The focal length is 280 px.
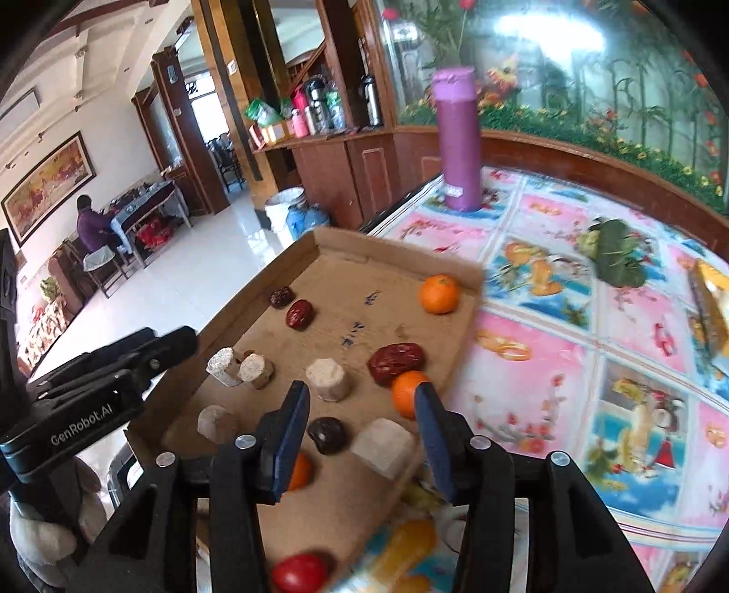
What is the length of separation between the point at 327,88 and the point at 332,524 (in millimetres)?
1833

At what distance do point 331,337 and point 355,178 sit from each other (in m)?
1.318

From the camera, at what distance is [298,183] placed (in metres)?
1.939

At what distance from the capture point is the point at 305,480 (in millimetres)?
154

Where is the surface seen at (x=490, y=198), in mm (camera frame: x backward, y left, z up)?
(-405, -218, 196)

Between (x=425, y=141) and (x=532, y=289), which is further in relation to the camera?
(x=425, y=141)

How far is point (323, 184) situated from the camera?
4.868 feet

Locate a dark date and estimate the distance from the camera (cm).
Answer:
[326,436], 16.7 cm

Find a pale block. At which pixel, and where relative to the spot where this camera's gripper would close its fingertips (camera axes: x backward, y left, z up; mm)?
(383, 443), offset (-19, -12, -37)

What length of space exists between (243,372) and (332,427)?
0.093 meters

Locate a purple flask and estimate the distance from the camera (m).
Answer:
(458, 142), 0.314 m

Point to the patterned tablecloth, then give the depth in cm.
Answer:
(592, 365), 17.6 cm

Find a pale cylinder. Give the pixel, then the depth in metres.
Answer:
(328, 379), 0.183 metres

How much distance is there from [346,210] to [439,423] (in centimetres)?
157.3

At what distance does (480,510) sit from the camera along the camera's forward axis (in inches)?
1.93

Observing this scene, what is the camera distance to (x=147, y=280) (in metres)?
2.306

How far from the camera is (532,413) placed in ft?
0.553

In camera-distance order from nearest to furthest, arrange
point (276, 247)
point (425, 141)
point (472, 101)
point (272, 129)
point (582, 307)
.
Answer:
point (582, 307) < point (472, 101) < point (425, 141) < point (272, 129) < point (276, 247)

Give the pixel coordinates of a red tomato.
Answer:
(301, 573)

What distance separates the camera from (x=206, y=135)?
3.146 meters

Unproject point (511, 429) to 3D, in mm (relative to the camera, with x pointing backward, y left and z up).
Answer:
(-166, -107, -81)

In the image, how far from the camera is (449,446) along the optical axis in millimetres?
74

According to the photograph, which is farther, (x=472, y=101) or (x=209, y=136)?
(x=209, y=136)
